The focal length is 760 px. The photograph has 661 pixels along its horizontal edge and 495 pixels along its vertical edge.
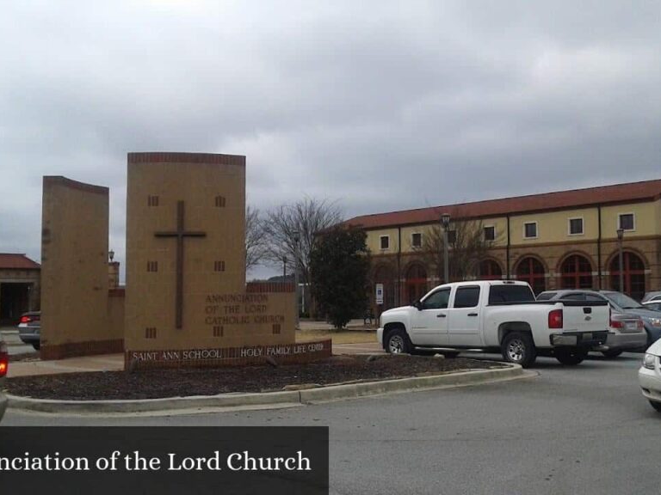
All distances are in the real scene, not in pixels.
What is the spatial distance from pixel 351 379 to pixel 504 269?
4743 centimetres

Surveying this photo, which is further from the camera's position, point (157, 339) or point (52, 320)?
point (52, 320)

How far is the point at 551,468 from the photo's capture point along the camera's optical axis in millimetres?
6997

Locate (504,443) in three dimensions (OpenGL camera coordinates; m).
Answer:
(1.90, -2.13, -8.24)

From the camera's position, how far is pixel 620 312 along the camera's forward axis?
1852 cm

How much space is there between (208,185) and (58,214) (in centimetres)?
446

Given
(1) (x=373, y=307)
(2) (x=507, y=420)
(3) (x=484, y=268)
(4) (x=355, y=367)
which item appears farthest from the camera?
(3) (x=484, y=268)

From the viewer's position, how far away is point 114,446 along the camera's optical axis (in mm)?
8176

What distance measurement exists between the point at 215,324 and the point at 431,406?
5718mm

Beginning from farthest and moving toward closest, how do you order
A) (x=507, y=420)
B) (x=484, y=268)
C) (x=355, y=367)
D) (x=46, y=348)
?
1. (x=484, y=268)
2. (x=46, y=348)
3. (x=355, y=367)
4. (x=507, y=420)

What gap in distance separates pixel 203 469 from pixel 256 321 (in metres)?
8.47

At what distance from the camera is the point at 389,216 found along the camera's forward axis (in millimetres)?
68422

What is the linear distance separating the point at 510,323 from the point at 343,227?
2229 cm

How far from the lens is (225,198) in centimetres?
1550

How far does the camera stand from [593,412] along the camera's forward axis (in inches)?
401

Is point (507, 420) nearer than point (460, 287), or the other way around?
point (507, 420)

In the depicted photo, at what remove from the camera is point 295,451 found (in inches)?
312

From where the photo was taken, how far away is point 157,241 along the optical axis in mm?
15046

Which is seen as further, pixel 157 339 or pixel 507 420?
pixel 157 339

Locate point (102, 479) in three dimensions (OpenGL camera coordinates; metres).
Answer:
(-1.99, -2.04, -6.76)

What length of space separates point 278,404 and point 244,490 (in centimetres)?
465

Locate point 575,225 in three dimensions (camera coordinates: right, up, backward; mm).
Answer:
(17628, 1579, -54371)

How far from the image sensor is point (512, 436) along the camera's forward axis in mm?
8622
